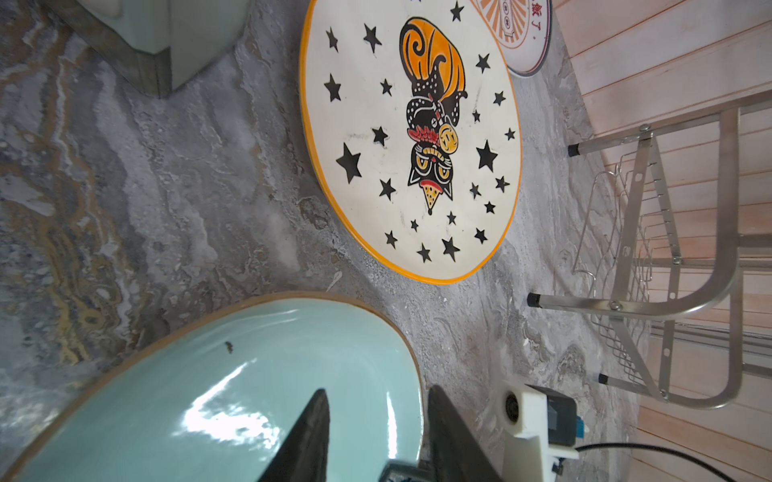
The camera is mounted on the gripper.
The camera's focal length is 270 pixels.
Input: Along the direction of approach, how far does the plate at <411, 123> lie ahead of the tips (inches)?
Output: 6.2 inches.
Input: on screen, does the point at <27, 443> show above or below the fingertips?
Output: Below.
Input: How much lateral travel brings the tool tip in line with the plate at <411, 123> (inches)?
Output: Right 1.1 inches.
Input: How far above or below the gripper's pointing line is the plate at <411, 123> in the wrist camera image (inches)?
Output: Up 3.0 inches.
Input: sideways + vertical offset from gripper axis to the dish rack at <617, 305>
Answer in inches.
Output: Right 9.1 inches / down 2.9 inches.
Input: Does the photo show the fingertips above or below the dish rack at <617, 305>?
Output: Below.
